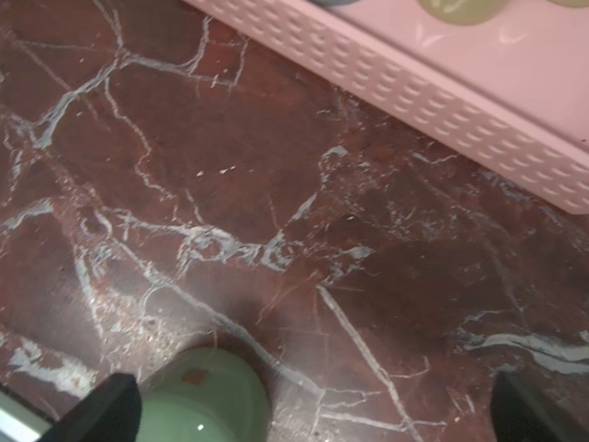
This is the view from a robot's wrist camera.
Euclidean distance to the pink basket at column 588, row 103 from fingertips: 269 mm.
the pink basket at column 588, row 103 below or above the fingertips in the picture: Above.
